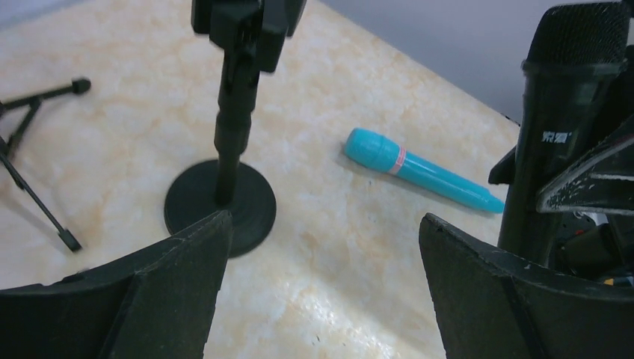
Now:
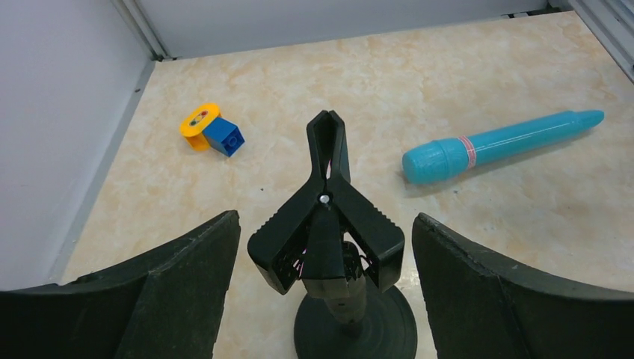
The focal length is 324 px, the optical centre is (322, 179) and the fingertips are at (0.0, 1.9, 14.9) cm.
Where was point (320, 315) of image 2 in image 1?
[205, 178]
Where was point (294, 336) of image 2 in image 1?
[174, 182]
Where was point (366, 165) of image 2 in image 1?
[324, 122]
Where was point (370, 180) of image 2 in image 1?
[318, 132]
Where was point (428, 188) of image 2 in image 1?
[353, 166]
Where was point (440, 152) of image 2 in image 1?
[378, 144]
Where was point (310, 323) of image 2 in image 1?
[193, 181]
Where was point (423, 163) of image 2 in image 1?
[362, 143]
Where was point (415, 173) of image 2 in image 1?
[351, 145]
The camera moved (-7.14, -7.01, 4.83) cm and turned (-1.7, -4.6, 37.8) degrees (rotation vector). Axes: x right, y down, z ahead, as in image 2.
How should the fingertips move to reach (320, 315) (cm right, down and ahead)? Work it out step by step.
Match in image 1: (205, 178)
Lens distortion: small
Corrected for the turn = (205, 178) rotated by (1.7, 4.6, -37.8) degrees = (252, 231)
Disparity in y = 231 − 315 = -84 px
Pixels from centre = 231 − 179 = 52 px
Depth = (focal length × move down − pixels from centre × move ahead) ÷ disparity = (324 × (-7.01) − 52 × 4.83) ÷ (-84) = (-2271.24 − 251.16) ÷ (-84) = -2522.4 ÷ (-84) = 30.0 cm
Right of the camera = (x − centre x) × depth ÷ focal length = (320 − 322) × 30.0 ÷ 324 = -0.2 cm
Down from the camera = (y − centre y) × depth ÷ focal length = (315 − 179) × 30.0 ÷ 324 = 12.6 cm
Offset = (right, down, depth) − fingertips = (-0.2, 12.6, 30.0) − (0.0, 1.9, 14.9) = (-0.2, 10.7, 15.1) cm
Is that point where the fingertips would close? no
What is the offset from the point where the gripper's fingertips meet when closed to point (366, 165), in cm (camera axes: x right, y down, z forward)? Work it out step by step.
Match in image 1: (324, 122)
Lens distortion: small
Corrected for the turn = (324, 122) rotated by (1.7, 4.6, -37.8) degrees = (310, 115)
Disparity in x = 310 − 366 = -56 px
Pixels from centre = 310 − 322 = -12 px
Depth = (focal length × move right − pixels from centre × move ahead) ÷ disparity = (324 × (-7.14) − (-12) × 4.83) ÷ (-56) = (-2313.36 − (-57.96)) ÷ (-56) = -2255.4 ÷ (-56) = 40.3 cm
Right of the camera = (x − centre x) × depth ÷ focal length = (366 − 322) × 40.3 ÷ 324 = 5.5 cm
Down from the camera = (y − centre y) × depth ÷ focal length = (165 − 179) × 40.3 ÷ 324 = -1.7 cm
Offset = (right, down, depth) − fingertips = (5.5, -1.7, 40.3) − (0.0, 1.9, 14.9) = (5.5, -3.6, 25.4) cm
Is that point where the fingertips would close? no
